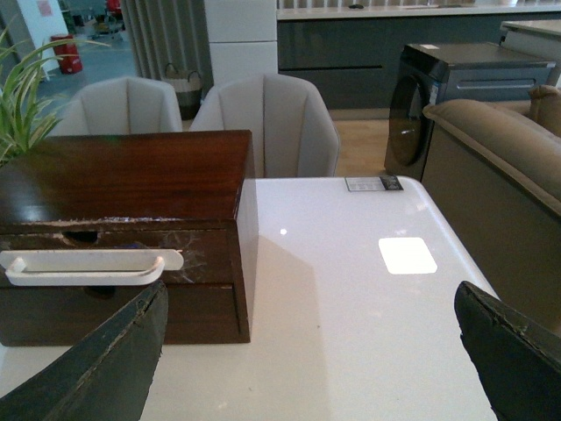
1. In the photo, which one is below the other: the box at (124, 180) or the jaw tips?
The jaw tips.
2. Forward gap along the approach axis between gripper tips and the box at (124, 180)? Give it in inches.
13.3 inches.
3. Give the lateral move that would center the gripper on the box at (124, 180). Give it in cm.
21.3 centimetres to the left.
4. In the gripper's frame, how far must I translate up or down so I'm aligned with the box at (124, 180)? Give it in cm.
11.8 centimetres down.
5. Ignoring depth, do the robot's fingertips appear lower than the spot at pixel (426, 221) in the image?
Yes.
